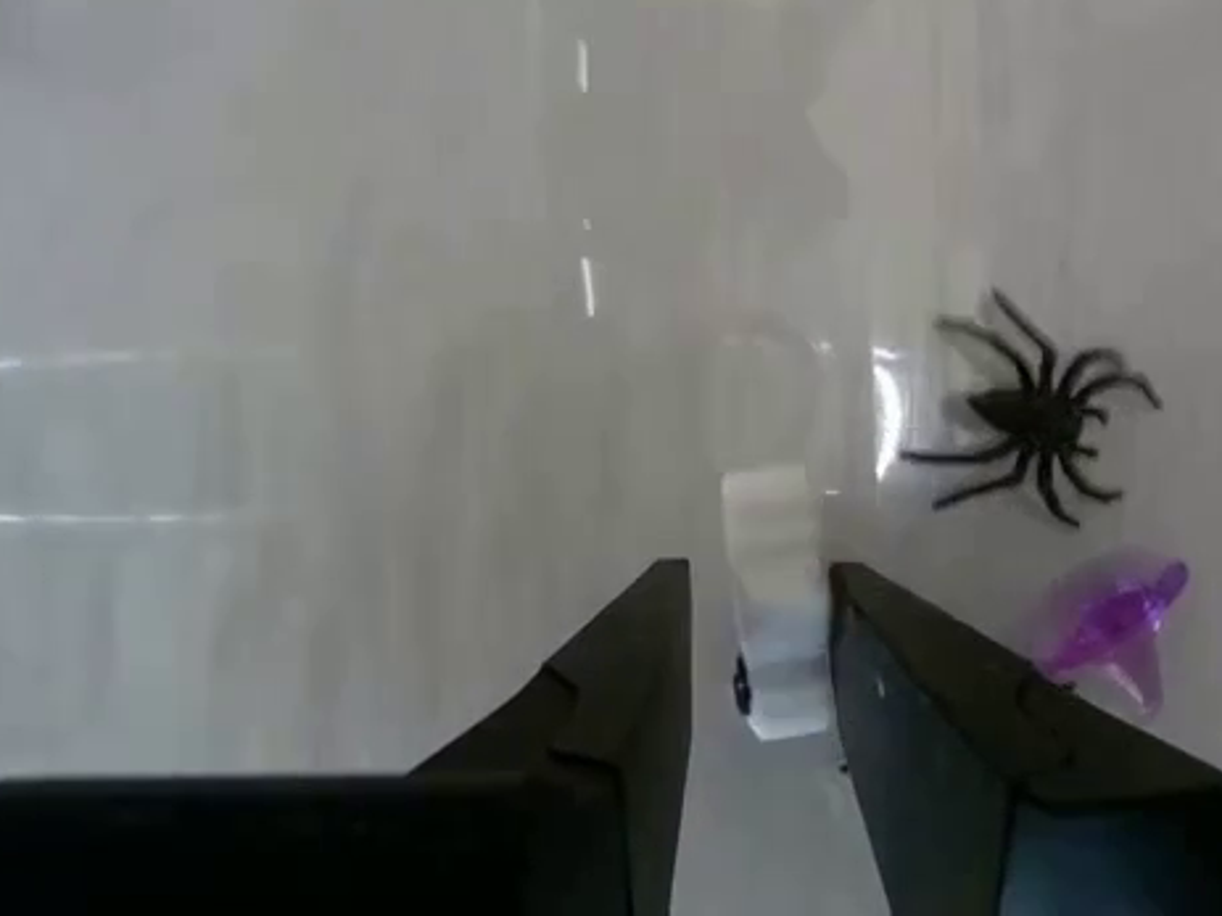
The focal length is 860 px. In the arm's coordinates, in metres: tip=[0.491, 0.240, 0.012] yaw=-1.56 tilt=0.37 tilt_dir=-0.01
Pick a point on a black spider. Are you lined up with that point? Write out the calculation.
Black spider: at (1038, 413)
Going straight down, the gripper lands at: (765, 598)
Error right in the picture ≈ 0.038 m
Error up in the picture ≈ 0.024 m
Picture right, in the arm's axes = (cos(yaw), sin(yaw)) = (cos(-1.56), sin(-1.56)) = (0.011, -1.000)
Picture up, in the arm's axes = (-sin(yaw), cos(yaw)) = (1.000, 0.011)
Move = error right * picture right + error up * picture up = 0.038 * (0.011, -1.000) + 0.024 * (1.000, 0.011) = (0.024, -0.038) m
Goal = tip + move = (0.491, 0.240) + (0.024, -0.038) = (0.515, 0.202) m
Distance to move = sqrt(0.024^2 + (-0.038)^2) = 0.045 m
Lined up (within 0.02 m)? 0.045 >= 0.02, so no
